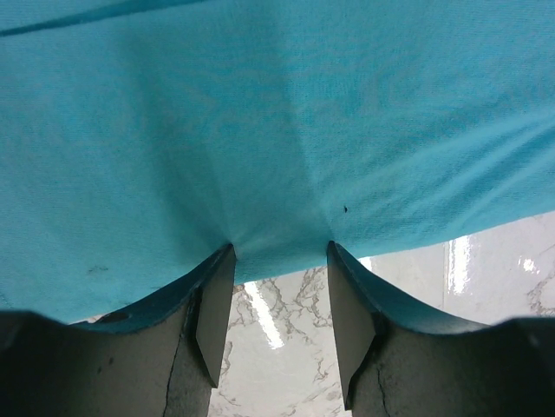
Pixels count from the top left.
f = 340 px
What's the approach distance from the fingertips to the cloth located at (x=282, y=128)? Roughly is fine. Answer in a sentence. To be level with the cloth located at (x=282, y=128), the gripper must still advance 2 centimeters.
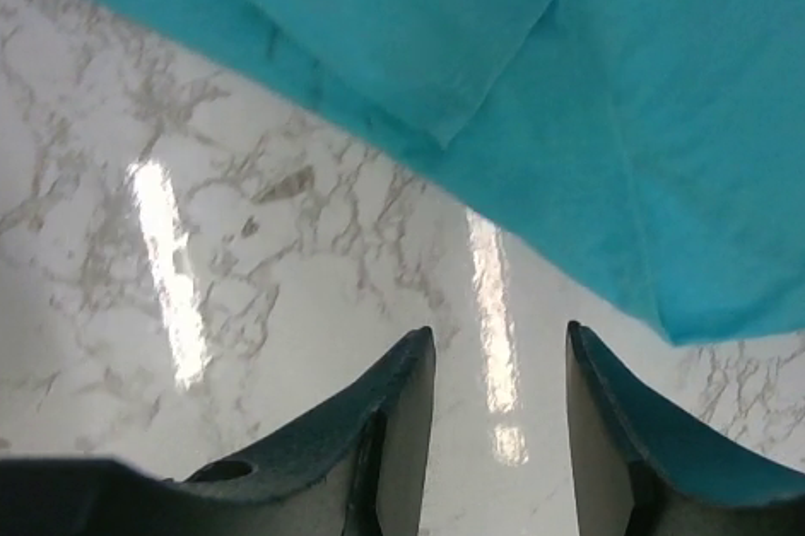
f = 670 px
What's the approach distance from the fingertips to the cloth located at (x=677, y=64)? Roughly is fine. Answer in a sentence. To be level with the cloth located at (x=677, y=64), the gripper must still advance 17 centimeters.
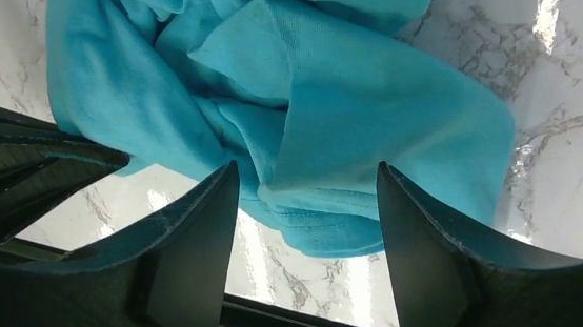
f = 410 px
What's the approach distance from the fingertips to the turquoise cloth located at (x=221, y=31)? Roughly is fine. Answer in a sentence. To be level with the turquoise cloth located at (x=221, y=31), the gripper must still advance 4 centimeters.
